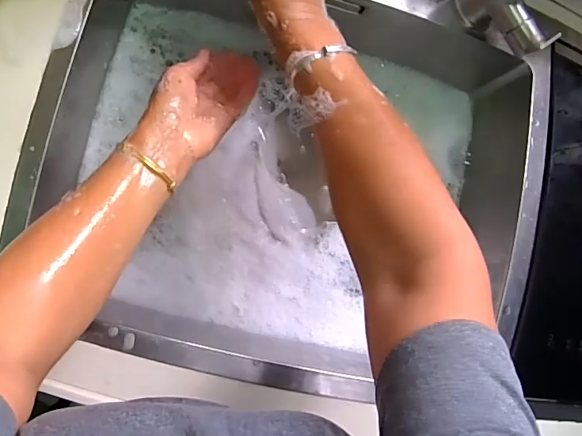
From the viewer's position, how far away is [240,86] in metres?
0.457

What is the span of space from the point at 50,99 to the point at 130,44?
0.660 feet

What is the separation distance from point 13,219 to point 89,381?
0.177 metres

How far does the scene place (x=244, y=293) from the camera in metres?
0.603

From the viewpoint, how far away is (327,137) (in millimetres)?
344

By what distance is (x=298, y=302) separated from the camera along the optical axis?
24.10 inches

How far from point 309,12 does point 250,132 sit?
25.5 centimetres

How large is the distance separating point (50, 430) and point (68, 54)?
1.177ft

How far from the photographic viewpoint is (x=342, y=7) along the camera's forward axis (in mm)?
522

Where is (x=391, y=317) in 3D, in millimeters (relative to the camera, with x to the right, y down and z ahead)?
(64, 61, 297)

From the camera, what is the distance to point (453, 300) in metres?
0.283

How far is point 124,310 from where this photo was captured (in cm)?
51.2

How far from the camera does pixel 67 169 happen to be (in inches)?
21.93

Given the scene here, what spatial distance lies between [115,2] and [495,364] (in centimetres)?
59.2

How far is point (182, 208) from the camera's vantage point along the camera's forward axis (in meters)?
0.599

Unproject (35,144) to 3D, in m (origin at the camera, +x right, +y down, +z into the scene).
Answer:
(-0.244, -0.071, 0.423)

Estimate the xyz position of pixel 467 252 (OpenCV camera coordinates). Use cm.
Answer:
(11.2, 2.2, 29.5)
